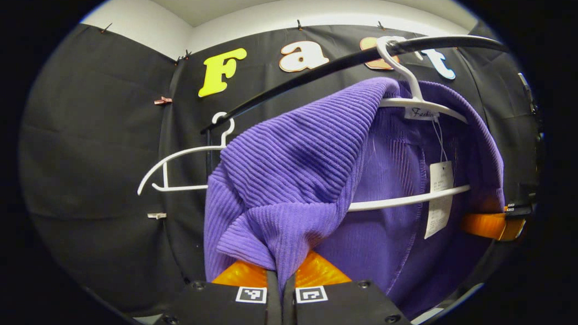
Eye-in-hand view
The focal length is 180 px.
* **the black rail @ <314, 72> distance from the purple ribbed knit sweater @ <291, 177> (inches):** 6.9
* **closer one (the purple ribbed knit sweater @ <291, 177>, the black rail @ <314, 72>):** purple ribbed knit sweater
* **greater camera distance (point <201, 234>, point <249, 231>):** point <201, 234>
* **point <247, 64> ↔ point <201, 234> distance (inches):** 40.2
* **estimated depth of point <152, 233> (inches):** 25.8
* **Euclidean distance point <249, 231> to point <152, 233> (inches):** 38.4
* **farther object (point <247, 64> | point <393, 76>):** point <247, 64>
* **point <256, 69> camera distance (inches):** 30.3
